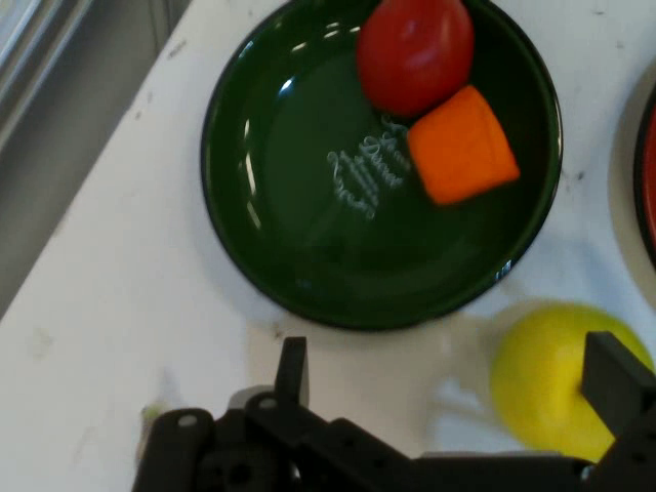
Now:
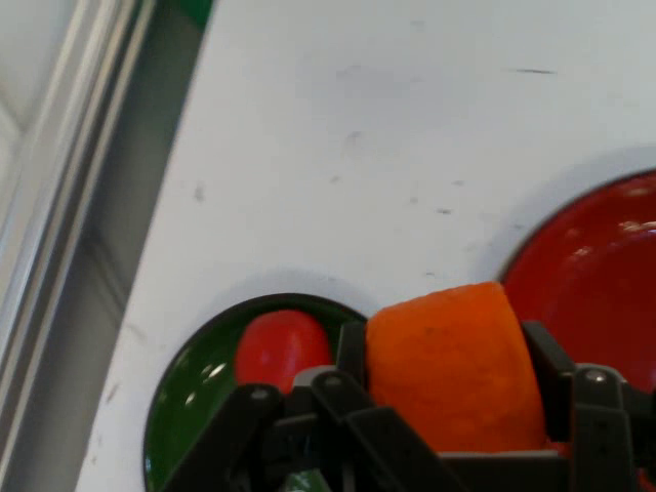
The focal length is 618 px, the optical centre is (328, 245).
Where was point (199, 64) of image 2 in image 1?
out of view
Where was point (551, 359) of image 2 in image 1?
on the gripper
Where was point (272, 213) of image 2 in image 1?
out of view
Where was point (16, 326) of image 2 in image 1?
out of view
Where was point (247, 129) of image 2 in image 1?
out of view
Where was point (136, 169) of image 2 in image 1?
out of view
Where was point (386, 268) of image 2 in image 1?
out of view
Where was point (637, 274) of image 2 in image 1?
out of view
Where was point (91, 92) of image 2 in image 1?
out of view
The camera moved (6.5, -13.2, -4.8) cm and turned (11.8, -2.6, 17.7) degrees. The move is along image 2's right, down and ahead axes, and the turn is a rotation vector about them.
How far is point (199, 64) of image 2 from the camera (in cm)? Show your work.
Match in image 1: out of view, so can't triangulate
Depth ≈ 58.0 cm
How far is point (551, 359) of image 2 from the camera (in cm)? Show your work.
Match in image 1: it moves with the camera, so can't triangulate
Depth ≈ 15.1 cm
